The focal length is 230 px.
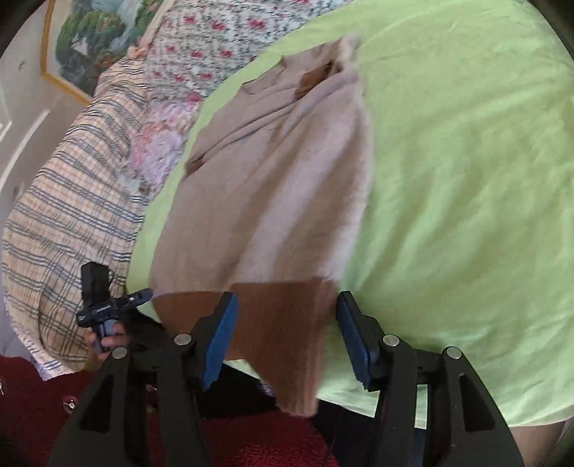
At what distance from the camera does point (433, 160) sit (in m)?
0.111

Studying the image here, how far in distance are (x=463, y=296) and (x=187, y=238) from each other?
34.8 cm

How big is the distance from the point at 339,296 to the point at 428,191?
76 mm

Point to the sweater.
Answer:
(273,187)

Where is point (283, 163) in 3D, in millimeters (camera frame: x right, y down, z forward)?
(-3, -71, 220)

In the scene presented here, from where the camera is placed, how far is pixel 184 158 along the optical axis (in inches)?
25.30

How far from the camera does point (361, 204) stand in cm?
12.7

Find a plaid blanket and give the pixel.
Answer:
[64,217]

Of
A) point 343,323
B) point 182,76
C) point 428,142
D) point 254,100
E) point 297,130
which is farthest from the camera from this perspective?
point 182,76

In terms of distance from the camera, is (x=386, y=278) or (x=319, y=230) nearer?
(x=386, y=278)

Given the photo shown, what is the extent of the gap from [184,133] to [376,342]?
0.886 m

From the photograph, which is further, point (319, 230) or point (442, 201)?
point (319, 230)

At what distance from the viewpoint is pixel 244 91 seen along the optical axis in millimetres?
495

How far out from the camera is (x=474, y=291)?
70mm

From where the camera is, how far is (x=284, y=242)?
0.517 ft

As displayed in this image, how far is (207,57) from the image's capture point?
539mm

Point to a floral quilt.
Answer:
(215,37)

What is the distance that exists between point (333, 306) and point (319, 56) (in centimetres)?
44.9

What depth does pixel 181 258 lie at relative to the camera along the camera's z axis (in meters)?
0.317

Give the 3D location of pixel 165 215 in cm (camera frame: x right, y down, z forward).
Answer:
(-29.4, -4.4, 49.2)
